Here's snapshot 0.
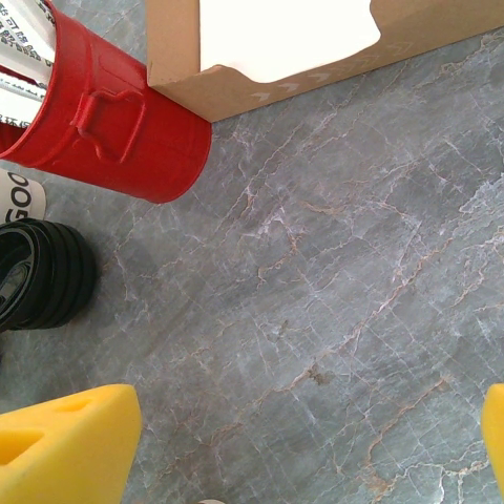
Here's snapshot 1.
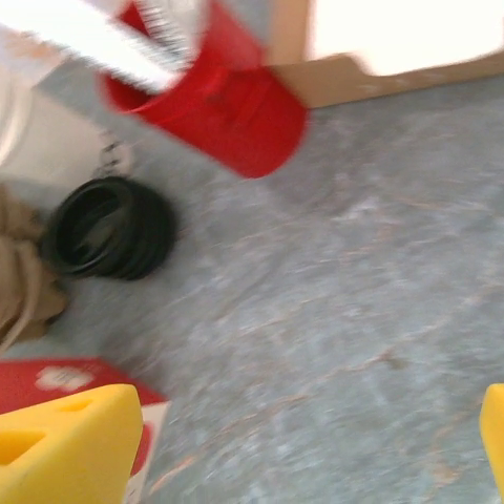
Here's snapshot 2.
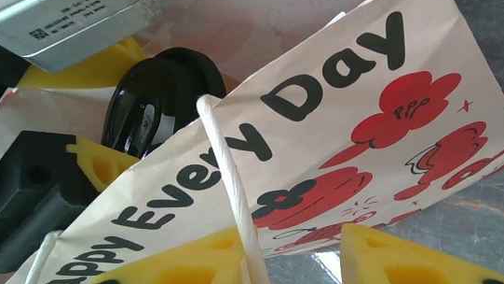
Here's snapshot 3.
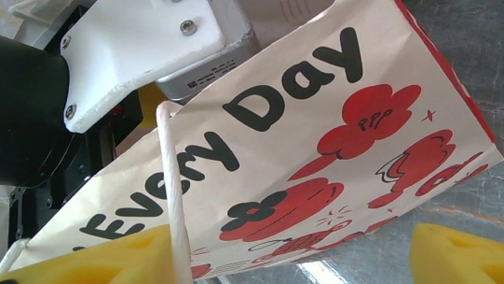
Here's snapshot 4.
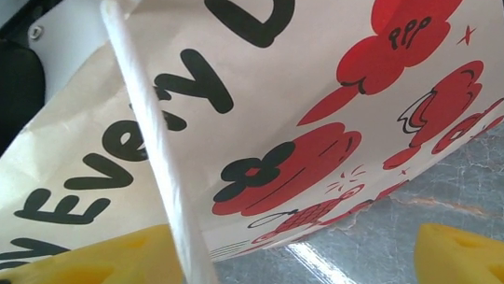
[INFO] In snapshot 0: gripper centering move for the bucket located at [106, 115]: 11.3 cm to the left, then 4.0 cm up.
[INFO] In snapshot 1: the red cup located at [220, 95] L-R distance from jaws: 5.2 cm to the left.
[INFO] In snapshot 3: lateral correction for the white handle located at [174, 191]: 2.8 cm to the left.
